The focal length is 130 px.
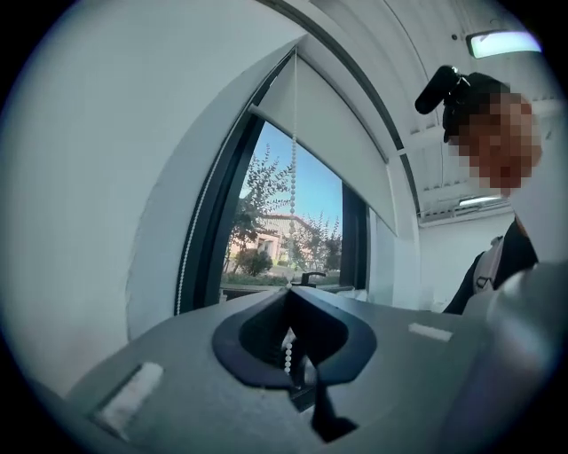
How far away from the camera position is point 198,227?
0.733ft

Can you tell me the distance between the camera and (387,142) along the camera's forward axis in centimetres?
116.2

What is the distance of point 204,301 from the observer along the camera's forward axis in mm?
239

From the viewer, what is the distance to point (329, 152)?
1.545ft

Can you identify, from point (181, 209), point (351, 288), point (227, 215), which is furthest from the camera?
point (351, 288)

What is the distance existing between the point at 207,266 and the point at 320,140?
53.8cm

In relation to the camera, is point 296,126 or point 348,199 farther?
point 348,199

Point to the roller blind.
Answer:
(342, 133)

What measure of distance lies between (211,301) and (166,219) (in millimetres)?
192

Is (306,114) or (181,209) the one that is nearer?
(181,209)

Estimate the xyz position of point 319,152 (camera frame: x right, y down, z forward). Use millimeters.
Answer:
(122, -257, 427)

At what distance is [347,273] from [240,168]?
2.288 ft

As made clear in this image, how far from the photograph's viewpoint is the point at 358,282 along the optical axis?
2.069 feet

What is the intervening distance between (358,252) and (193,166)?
0.778 metres

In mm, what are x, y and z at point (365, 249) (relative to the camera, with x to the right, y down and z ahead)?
(432, 132, 654)

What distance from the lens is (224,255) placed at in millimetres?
282

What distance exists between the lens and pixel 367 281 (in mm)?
614

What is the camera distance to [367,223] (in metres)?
0.679
